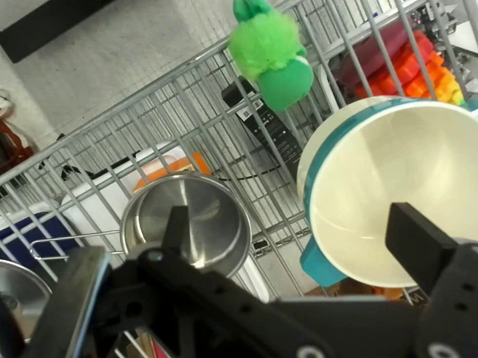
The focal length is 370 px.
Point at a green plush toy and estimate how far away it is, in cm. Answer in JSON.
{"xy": [272, 55], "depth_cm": 25.0}
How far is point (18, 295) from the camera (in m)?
0.33
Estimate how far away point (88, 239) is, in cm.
32.4
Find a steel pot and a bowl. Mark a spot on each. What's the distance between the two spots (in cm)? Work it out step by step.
Steel pot: pixel (217, 211), depth ≈ 29.8 cm
Bowl: pixel (404, 159), depth ≈ 28.6 cm
Offset in the image plane ≈ 15.2 cm
Depth offset = 29.8 - 28.6 = 1.2 cm
Total distance = sqrt(offset in the image plane^2 + depth offset^2) = sqrt(15.2^2 + 1.2^2) = 15.2 cm
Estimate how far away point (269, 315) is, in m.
0.08
